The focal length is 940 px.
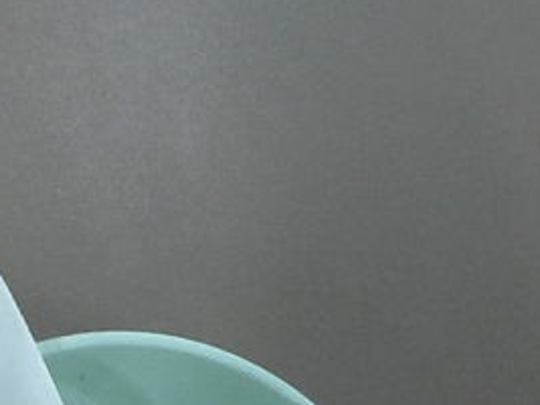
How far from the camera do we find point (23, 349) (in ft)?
0.643

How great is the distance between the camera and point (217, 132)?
0.297 m

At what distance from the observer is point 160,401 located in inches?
8.62

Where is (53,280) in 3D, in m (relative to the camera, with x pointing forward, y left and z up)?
(0.258, 0.060, -0.022)

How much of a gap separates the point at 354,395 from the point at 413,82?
0.115m

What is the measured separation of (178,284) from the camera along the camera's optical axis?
273 millimetres

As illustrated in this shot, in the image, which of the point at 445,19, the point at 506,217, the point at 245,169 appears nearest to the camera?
the point at 245,169

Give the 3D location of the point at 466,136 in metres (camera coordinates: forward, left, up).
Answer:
(0.337, -0.067, 0.023)

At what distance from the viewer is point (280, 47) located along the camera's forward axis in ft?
1.049

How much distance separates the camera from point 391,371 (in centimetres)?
29.1

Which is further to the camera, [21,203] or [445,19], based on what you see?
[445,19]

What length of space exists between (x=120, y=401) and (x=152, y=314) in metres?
0.051

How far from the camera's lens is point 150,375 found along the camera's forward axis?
211 millimetres

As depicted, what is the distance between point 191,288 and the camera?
27.4 cm

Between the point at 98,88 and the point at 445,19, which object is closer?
the point at 98,88

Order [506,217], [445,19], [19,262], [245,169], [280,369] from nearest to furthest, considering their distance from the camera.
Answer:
[19,262], [280,369], [245,169], [506,217], [445,19]

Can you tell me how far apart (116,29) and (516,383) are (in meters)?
0.168

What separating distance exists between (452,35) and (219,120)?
0.339 feet

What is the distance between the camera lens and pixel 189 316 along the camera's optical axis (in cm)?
27.1

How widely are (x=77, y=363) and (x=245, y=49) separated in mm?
145

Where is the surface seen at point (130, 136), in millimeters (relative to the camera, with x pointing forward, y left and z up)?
(284, 42, 20)

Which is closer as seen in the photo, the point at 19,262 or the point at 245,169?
the point at 19,262

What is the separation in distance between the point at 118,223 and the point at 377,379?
0.090 metres
